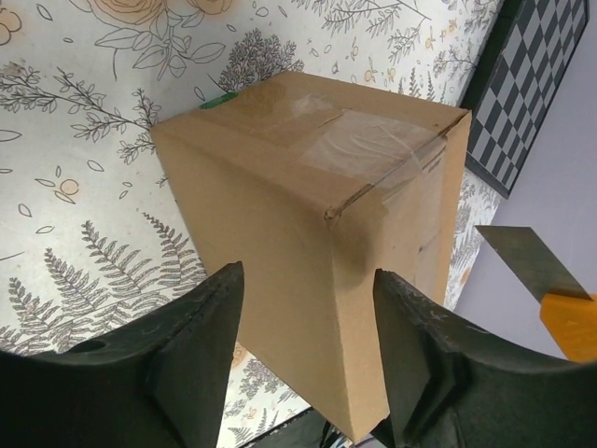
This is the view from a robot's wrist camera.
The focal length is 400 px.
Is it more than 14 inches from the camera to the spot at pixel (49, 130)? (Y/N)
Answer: N
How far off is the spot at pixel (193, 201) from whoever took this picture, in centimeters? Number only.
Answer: 20.4
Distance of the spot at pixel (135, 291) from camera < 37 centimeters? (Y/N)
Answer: Y
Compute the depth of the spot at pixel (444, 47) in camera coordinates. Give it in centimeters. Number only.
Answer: 37.0
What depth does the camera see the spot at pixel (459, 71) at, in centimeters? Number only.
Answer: 41.1
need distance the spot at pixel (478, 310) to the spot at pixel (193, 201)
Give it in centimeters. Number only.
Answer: 72.3
